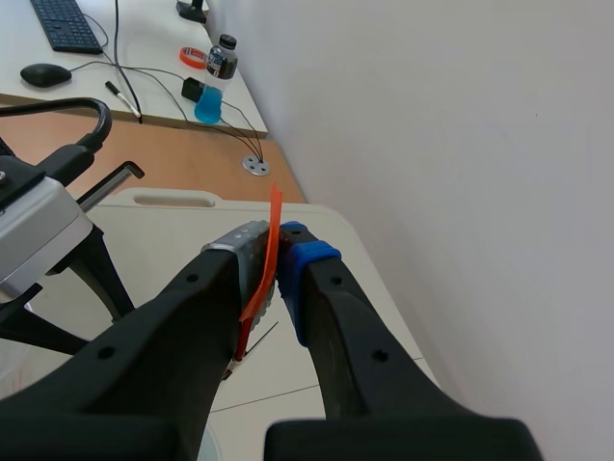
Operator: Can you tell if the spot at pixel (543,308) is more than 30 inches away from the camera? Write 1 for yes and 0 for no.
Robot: 0
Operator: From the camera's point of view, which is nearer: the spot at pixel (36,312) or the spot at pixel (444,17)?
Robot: The spot at pixel (36,312)
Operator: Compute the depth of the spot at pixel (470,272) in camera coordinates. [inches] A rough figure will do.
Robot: 23 inches
